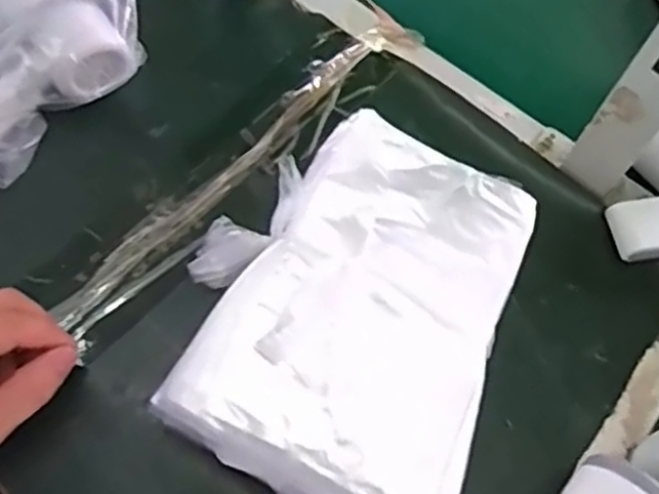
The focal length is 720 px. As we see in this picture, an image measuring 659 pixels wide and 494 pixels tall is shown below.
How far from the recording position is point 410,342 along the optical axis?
0.42 metres

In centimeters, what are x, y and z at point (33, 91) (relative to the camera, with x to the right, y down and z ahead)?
(-20.0, -10.5, 48.4)

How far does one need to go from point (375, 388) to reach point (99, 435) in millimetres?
164

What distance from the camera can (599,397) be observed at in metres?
0.47

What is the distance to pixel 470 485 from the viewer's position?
438 millimetres

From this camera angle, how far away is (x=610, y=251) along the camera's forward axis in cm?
52.1

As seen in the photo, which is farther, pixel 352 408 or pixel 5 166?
pixel 5 166

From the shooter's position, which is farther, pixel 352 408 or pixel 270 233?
pixel 270 233

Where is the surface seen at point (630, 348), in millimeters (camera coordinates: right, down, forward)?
(205, 69, 490)

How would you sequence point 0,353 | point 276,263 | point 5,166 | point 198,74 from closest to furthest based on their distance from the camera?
point 0,353 < point 276,263 < point 5,166 < point 198,74

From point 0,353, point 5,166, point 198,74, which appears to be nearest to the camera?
point 0,353

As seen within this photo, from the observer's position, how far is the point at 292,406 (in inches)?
15.82

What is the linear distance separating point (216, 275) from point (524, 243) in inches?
7.73

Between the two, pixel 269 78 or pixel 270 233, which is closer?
pixel 270 233

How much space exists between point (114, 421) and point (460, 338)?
0.21 meters

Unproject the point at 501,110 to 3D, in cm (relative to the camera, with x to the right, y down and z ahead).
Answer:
(14.1, -11.2, 58.2)

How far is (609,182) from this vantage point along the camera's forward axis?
52.2cm

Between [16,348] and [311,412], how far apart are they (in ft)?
0.53

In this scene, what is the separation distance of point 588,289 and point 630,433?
9.9 centimetres

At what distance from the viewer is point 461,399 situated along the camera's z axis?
41.5 centimetres

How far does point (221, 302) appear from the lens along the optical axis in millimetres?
419

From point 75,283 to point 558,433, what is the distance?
321 mm

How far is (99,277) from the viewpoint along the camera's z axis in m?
0.47
